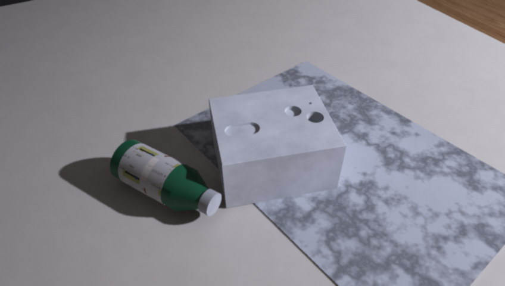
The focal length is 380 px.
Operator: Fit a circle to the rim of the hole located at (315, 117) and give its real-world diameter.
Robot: 2.2 centimetres
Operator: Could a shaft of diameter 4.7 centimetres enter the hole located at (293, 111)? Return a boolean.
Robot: false
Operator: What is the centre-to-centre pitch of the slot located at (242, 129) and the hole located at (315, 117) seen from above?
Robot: 9.6 centimetres
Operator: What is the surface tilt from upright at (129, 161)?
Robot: 58°
